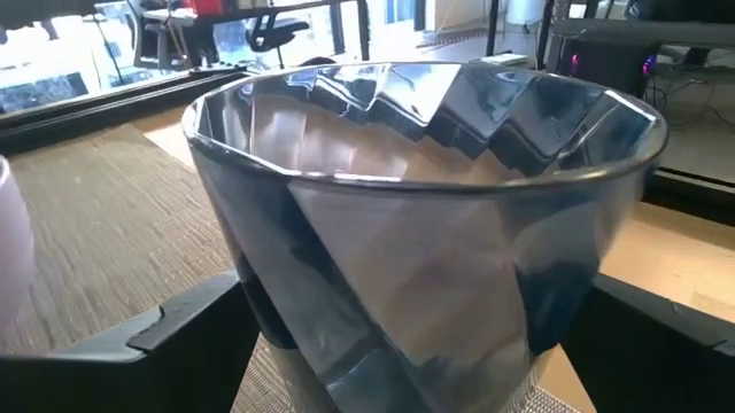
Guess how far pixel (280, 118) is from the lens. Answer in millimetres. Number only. 120
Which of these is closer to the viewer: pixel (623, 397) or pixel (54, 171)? pixel (623, 397)
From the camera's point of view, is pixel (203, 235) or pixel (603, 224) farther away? pixel (203, 235)
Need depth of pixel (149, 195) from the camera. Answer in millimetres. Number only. 290
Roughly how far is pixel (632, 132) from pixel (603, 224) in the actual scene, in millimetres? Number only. 38
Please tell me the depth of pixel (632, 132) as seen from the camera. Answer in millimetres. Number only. 87
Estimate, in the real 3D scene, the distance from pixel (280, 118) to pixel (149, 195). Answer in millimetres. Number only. 224
